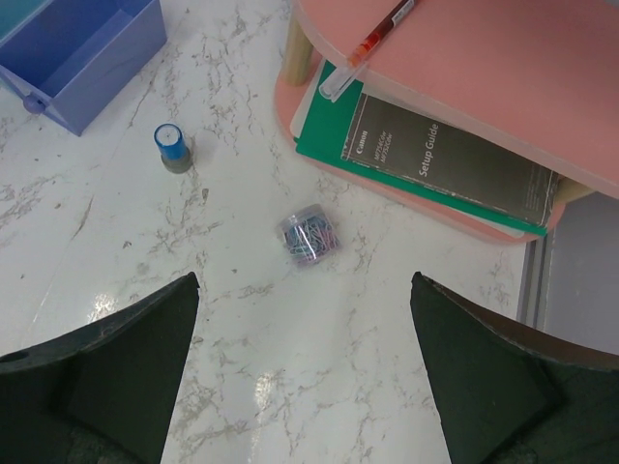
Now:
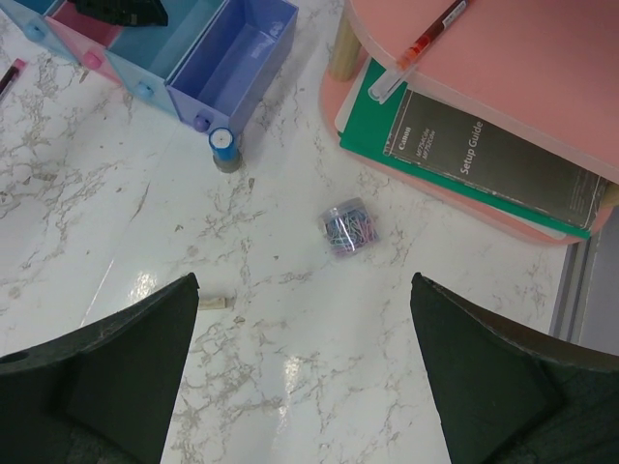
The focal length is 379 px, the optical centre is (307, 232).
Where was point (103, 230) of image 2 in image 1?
[40, 251]
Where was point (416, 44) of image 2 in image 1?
[366, 41]
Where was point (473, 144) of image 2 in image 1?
[430, 146]
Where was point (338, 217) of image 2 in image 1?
[298, 225]
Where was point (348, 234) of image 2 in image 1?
[309, 242]
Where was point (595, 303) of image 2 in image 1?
[555, 298]
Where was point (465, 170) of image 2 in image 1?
[424, 172]
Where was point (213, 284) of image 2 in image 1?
hidden
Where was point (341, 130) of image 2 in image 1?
[297, 136]
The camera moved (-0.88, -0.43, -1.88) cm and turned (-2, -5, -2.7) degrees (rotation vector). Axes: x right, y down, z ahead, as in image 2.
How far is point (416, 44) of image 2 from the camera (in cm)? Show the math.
Same point in image 1: (366, 41)
Lens distortion: small
Corrected for the turn = (366, 41) rotated by (2, 5, 2.7) degrees = (412, 24)
Shift in y = 24 - 44 = -20 px
Pixels from centre = 24 - 232 = -208 px
Depth = (focal length · move down - pixels from centre · move ahead) / shift = (379 · (-0.43) - (-208) · (-1.88)) / (-20) = (-162.97 - 391.04) / (-20) = -554.01 / (-20) = 27.7 cm
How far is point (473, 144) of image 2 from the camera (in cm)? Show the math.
Same point in image 1: (430, 146)
Lens distortion: small
Corrected for the turn = (430, 146) rotated by (2, 5, 2.7) degrees = (473, 136)
Shift in y = 136 - 144 = -8 px, too small to triangulate
Estimated depth ≈ 44.7 cm
